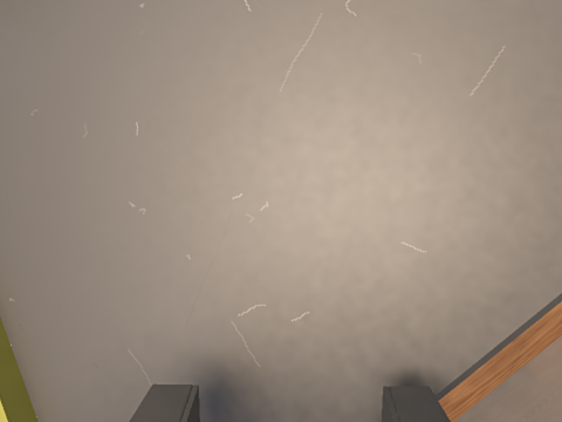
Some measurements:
[request] Of the spot at pixel (443, 233) and the spot at pixel (41, 263), which sits deeper in the scene? Return JSON.
[reply] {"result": "spot at pixel (41, 263)"}
[request] Of the two, the spot at pixel (20, 5) and the spot at pixel (393, 25), which one is farther back? Return JSON.
[reply] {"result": "spot at pixel (20, 5)"}
[request] Tell me the distance from the viewpoint to the spot at pixel (309, 266). I need it in inches. Return JSON.
[reply] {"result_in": 5.3}
[request] How far back from the lens is the spot at pixel (87, 201)? I need it in inches. Return JSON.
[reply] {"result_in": 5.8}
